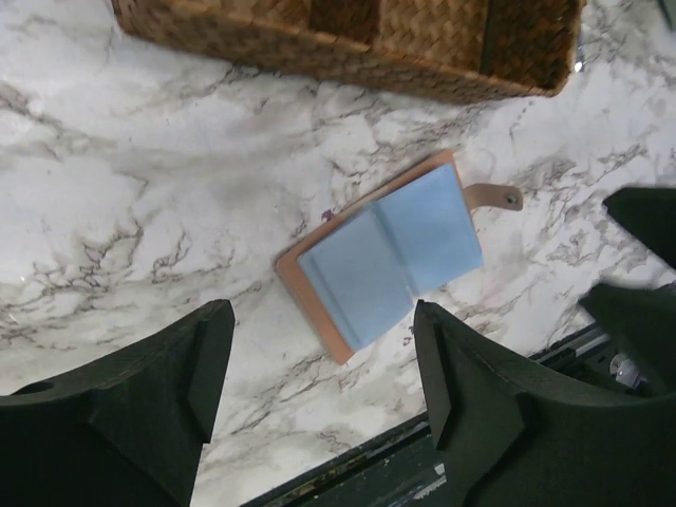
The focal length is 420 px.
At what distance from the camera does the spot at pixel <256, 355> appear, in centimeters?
29.2 cm
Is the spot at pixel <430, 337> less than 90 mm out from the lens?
Nope
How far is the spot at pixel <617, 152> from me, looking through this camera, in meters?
0.463 m
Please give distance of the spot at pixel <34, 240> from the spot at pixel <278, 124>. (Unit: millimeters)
149 mm
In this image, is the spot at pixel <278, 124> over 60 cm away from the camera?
Nope
